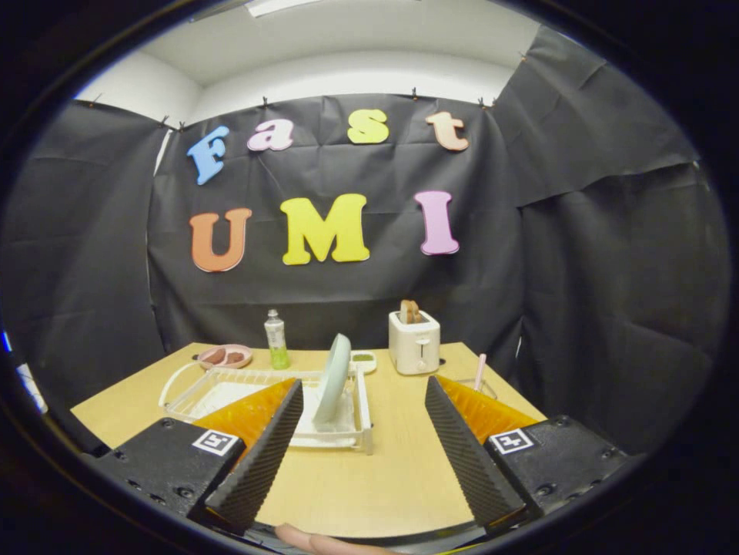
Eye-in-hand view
Input: Nearer to camera: point (267, 244), or the dish rack at (364, 419)?
Output: Measured from the camera, the closer of point (267, 244) and the dish rack at (364, 419) is the dish rack at (364, 419).
